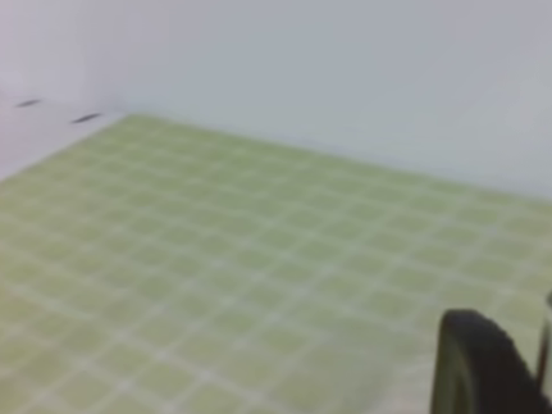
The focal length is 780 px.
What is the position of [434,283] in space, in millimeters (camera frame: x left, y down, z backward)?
(-129, 62, -641)

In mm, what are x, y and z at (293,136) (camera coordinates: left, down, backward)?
(-21, -83, -913)

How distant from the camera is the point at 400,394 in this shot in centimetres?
51.7

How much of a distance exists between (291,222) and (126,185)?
0.222 metres

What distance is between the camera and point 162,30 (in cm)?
98.1

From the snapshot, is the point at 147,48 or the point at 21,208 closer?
the point at 21,208

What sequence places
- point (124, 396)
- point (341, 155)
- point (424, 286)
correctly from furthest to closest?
point (341, 155)
point (424, 286)
point (124, 396)

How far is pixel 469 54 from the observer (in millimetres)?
735

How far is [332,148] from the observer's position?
0.884 meters

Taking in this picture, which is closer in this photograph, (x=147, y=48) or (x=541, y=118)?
(x=541, y=118)

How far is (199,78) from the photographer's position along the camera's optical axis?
977mm

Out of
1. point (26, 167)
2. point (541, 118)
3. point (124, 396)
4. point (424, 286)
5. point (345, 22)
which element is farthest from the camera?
point (26, 167)

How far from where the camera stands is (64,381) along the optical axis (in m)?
0.573

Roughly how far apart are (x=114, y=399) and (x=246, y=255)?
20.3cm

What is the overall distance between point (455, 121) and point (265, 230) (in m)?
0.215

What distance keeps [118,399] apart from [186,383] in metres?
0.049

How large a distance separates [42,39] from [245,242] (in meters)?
0.606

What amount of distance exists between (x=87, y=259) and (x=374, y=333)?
294 millimetres

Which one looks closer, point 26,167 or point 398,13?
point 398,13

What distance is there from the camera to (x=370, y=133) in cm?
84.4

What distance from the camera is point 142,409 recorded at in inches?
21.17

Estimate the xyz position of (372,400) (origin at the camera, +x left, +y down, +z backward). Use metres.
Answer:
(-0.064, 0.129, -0.526)

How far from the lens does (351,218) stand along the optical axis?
750 mm
